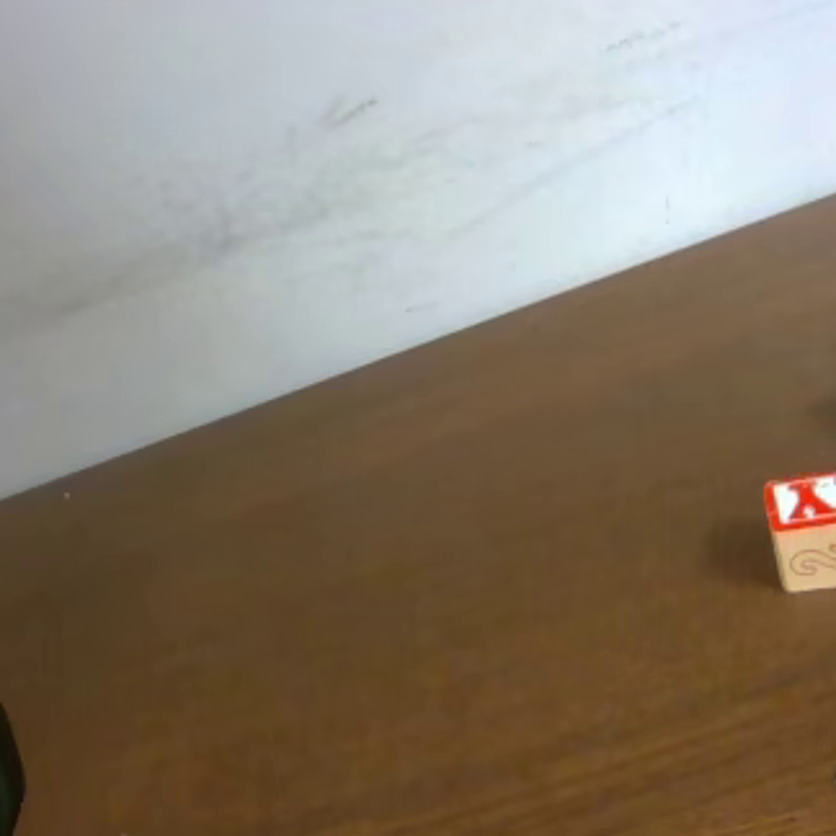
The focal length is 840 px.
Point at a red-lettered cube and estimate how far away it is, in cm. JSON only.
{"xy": [816, 525], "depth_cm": 29.4}
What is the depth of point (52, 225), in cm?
58.8
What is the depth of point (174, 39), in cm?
53.2
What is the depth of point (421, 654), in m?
0.359
